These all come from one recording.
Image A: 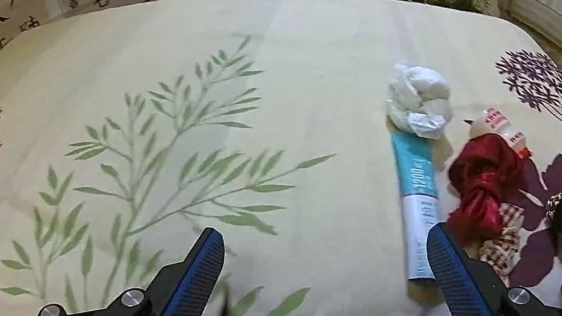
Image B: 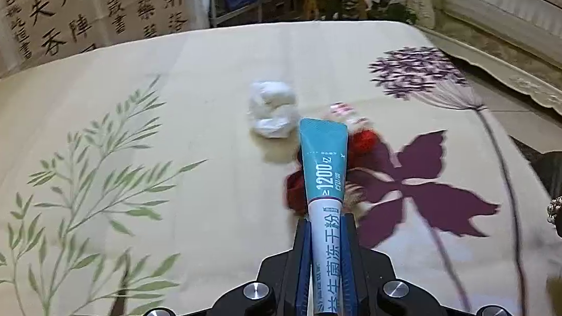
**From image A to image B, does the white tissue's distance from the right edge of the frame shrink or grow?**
grow

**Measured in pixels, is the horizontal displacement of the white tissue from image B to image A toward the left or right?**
right

